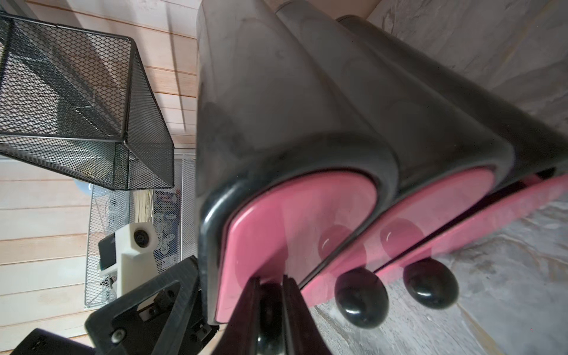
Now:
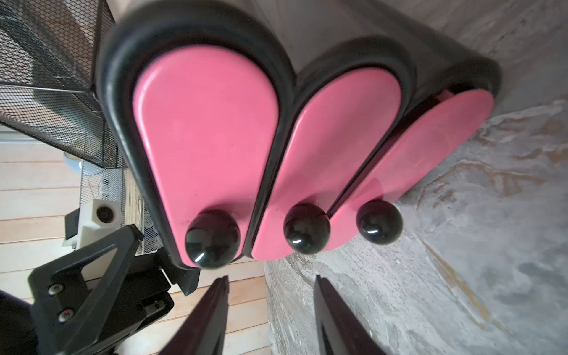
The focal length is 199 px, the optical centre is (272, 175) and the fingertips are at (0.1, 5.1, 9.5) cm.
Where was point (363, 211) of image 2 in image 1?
[413, 271]
